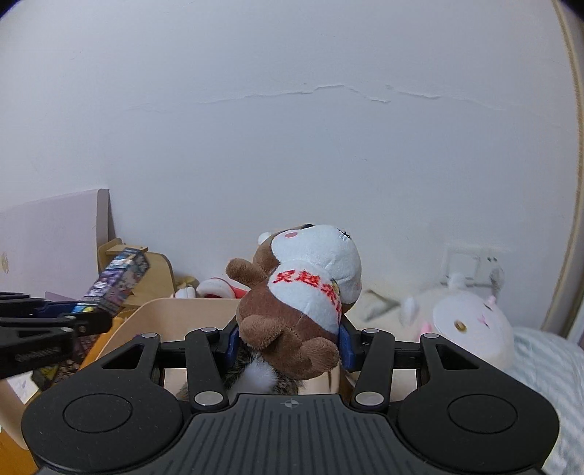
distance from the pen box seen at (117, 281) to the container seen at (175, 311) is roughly 9 inches
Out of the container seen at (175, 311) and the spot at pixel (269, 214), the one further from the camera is the spot at pixel (269, 214).
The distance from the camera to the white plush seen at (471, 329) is 12 inches.
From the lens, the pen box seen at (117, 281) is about 8 inches away.
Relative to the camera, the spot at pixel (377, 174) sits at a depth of 19 inches.
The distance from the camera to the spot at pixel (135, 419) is 2 inches.
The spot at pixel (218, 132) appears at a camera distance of 19 inches.
